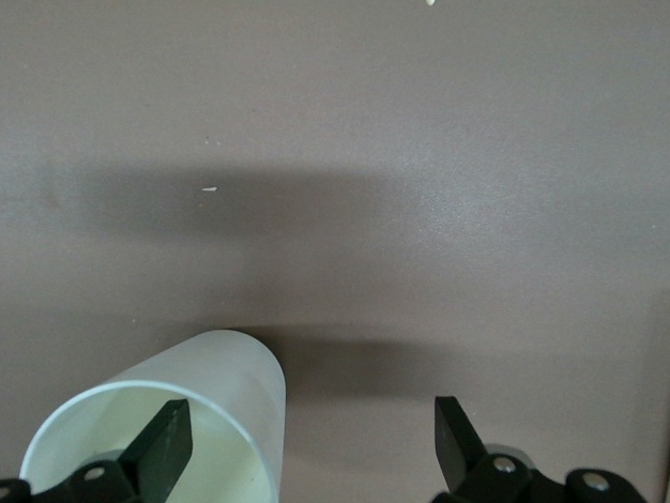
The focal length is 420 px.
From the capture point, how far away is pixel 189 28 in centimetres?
18.1

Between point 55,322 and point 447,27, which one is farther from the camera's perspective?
point 55,322

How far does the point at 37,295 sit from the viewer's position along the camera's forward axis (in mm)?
197

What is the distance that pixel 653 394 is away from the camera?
0.626 ft

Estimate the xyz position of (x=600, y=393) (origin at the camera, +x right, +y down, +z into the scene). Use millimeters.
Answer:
(126, 67, 192)

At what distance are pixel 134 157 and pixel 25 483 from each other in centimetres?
13.3

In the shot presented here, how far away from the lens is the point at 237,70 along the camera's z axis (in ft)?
0.596

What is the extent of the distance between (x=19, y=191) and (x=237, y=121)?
0.107 metres

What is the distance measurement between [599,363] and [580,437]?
0.123ft

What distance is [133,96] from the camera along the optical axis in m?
0.185

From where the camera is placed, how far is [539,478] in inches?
4.04

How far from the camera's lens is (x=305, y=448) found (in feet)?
0.659

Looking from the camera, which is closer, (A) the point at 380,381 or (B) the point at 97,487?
(B) the point at 97,487

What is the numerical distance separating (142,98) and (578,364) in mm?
234

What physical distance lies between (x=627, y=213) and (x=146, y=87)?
0.728 feet

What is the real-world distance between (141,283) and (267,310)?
0.198ft

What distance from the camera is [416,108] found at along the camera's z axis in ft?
0.593

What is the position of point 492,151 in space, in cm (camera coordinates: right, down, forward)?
(7.0, -4.4, 18.1)

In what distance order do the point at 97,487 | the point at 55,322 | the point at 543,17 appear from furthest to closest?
the point at 55,322, the point at 543,17, the point at 97,487

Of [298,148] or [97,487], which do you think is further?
[298,148]

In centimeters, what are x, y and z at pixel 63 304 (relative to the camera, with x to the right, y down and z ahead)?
(-12.9, 2.5, 19.7)

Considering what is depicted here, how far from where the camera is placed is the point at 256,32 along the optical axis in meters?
0.180

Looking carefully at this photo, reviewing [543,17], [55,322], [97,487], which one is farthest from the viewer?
[55,322]
